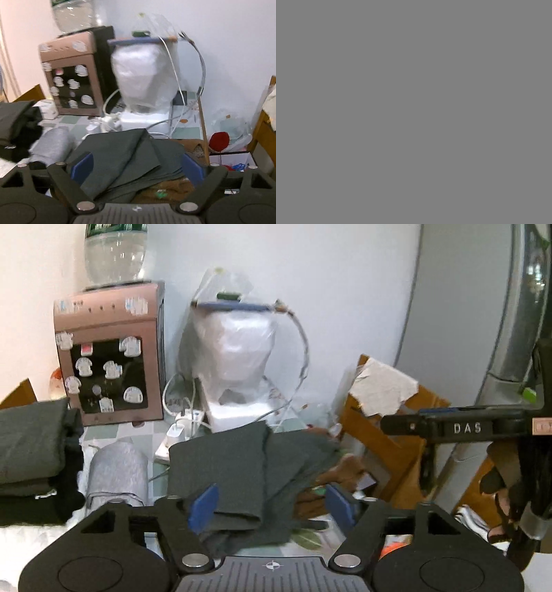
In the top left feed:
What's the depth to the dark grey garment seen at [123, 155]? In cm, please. Somewhere near 38.6 centimeters.
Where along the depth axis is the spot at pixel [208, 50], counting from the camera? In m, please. It's 0.703 meters away.
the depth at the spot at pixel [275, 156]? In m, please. I'd estimate 0.569 meters.
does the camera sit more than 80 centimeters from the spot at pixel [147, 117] No
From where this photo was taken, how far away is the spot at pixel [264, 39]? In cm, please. 59.8 centimeters, roughly.
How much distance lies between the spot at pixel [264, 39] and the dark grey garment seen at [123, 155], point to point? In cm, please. Best guess: 78.6 centimeters.
